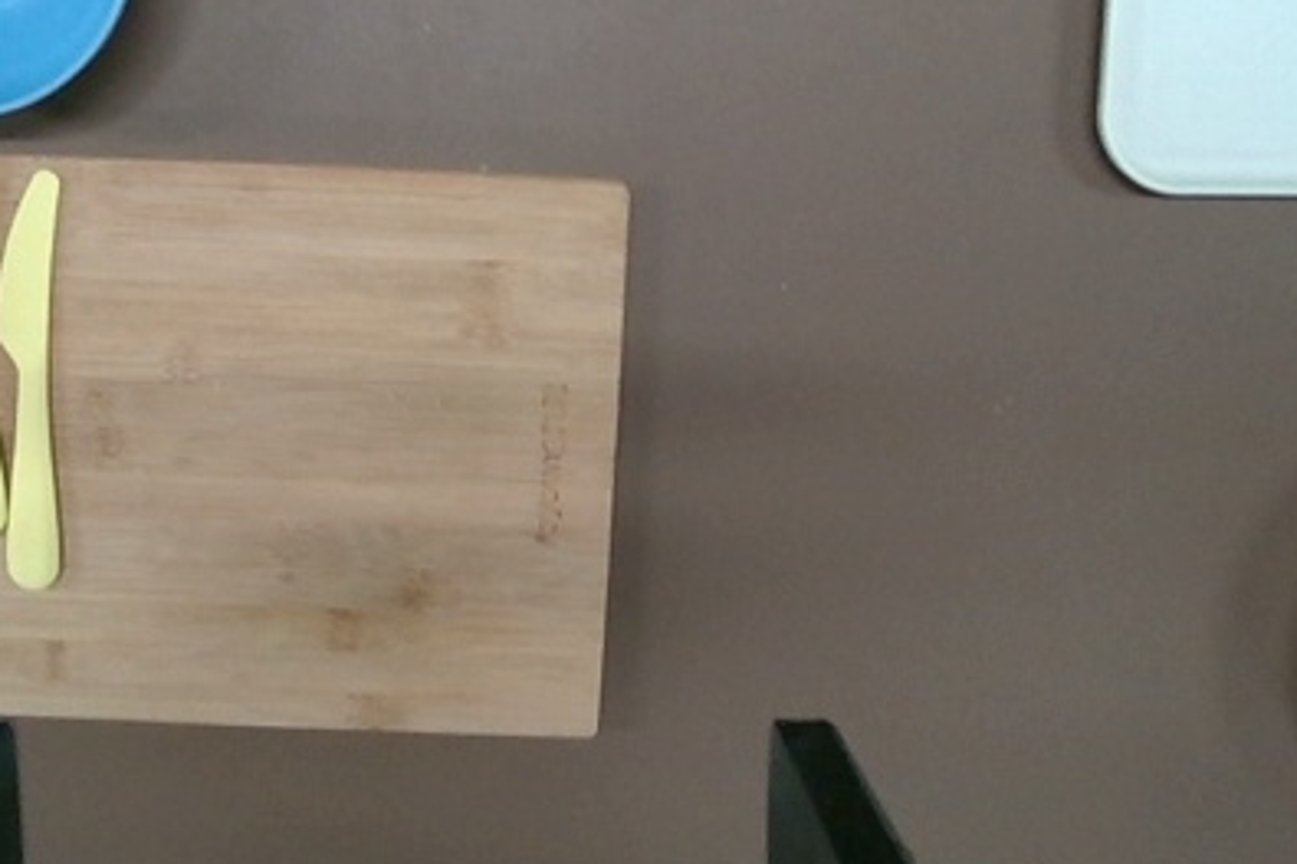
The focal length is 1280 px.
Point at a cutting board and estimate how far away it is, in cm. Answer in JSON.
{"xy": [339, 382], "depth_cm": 52.1}
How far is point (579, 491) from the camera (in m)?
0.528
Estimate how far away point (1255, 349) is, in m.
0.542
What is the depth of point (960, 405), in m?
0.541
